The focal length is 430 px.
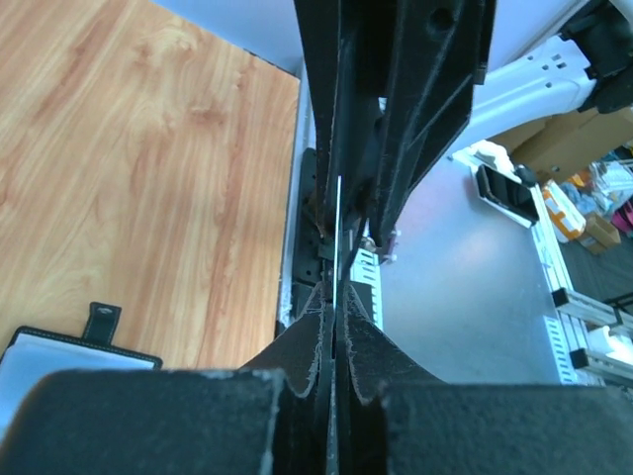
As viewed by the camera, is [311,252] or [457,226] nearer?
[311,252]

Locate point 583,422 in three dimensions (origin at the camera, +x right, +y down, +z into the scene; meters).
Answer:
(0.019, 0.013, 0.030)

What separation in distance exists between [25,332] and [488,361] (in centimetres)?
50.9

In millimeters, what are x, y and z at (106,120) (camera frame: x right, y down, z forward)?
(-212, -119, 442)

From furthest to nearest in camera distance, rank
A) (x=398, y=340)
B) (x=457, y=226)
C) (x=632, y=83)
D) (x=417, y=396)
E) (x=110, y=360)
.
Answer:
(x=457, y=226), (x=398, y=340), (x=632, y=83), (x=110, y=360), (x=417, y=396)

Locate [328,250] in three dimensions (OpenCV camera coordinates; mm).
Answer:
(15, 15, 489)

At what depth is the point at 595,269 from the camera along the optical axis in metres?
2.981

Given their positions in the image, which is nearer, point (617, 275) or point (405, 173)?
point (405, 173)

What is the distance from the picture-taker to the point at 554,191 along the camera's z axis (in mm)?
3056

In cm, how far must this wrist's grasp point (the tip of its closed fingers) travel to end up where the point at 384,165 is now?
4.8

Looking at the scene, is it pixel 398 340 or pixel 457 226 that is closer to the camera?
pixel 398 340

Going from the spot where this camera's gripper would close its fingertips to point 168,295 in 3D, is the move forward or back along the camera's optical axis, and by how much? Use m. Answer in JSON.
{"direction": "forward", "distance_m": 0.236}

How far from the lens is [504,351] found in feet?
1.920

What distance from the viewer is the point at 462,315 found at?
0.576 metres

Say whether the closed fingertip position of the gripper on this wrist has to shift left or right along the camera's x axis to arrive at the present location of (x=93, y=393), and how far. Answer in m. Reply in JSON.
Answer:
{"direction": "left", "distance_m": 0.023}

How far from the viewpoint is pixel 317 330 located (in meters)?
0.099

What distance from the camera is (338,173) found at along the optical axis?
16.9cm

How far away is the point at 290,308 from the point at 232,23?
0.453m

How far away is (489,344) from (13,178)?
1.863ft

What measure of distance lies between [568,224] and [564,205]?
14.8 centimetres

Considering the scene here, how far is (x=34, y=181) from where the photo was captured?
1.228 feet

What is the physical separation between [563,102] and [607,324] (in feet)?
1.780

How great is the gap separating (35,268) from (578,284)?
3.103m

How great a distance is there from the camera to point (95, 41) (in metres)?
0.485

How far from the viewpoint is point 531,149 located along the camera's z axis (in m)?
2.939

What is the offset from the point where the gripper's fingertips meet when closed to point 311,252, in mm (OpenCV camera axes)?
(-12, -2, 332)

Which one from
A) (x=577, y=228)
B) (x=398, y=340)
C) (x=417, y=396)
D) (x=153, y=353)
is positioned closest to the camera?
(x=417, y=396)
